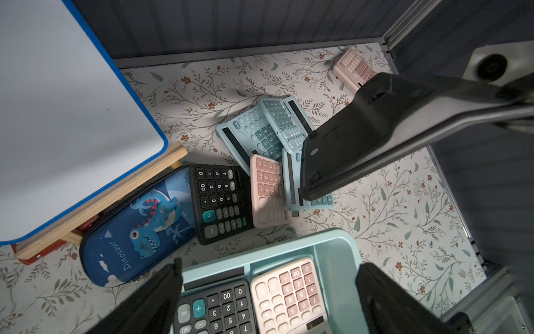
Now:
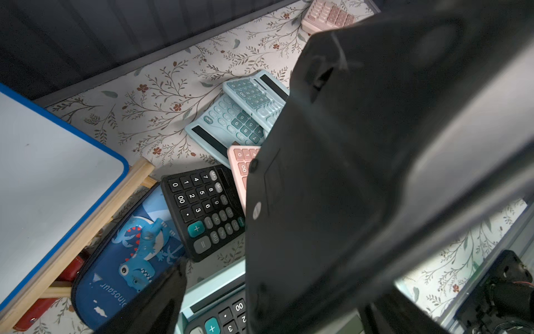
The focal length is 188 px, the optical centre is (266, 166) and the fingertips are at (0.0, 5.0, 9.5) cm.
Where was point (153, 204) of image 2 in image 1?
[174, 184]
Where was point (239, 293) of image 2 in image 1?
[228, 284]
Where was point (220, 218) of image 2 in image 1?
[228, 213]
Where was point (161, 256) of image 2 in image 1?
[169, 231]
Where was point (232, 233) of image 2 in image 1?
[235, 229]
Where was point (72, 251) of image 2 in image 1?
[102, 205]
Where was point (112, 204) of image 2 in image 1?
[145, 174]
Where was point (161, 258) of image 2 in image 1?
[169, 233]
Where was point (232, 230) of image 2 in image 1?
[236, 227]
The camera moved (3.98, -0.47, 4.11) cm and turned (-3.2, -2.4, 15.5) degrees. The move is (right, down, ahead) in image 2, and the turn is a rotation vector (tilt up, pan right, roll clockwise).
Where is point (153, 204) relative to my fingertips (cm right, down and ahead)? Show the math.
In image 1: (174, 184)
Lens distortion: small
Without the rotation = (174, 184) rotated by (3.2, 2.4, -15.5) degrees = (191, 196)
Parallax in x = 191 - 153 = 38 px
Pixels from centre = 191 - 266 = -75 px
Depth = (focal length * move right - pixels from centre * move ahead) / parallax = (188 * 3.98 - (-75) * 4.11) / 38 = (748.24 - (-308.25)) / 38 = 1056.49 / 38 = 27.8 cm
Right of the camera: about -16.7 cm
Down from the camera: about 5.3 cm
From the fingertips = (right, down, depth) - fingertips = (-16.7, 5.3, 27.8) - (0.0, 5.0, 9.5) = (-16.7, 0.3, 18.3) cm
Is that point where the fingertips would close? no
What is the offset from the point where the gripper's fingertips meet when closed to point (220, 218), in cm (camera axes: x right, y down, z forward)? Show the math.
In image 1: (228, 213)
Lens distortion: small
Without the rotation = (228, 213) rotated by (3.2, 2.4, -15.5) degrees = (249, 209)
Parallax in x = 249 - 220 = 29 px
Pixels from centre = 249 - 266 = -17 px
Depth = (focal length * move right - pixels from centre * move ahead) / parallax = (188 * 3.98 - (-17) * 4.11) / 29 = (748.24 - (-69.87)) / 29 = 818.11 / 29 = 28.2 cm
Right of the camera: about -7.0 cm
Down from the camera: about 7.3 cm
From the fingertips = (right, down, depth) - fingertips = (-7.0, 7.3, 28.2) - (0.0, 5.0, 9.5) = (-7.0, 2.3, 18.7) cm
Is that point where the fingertips would close? no
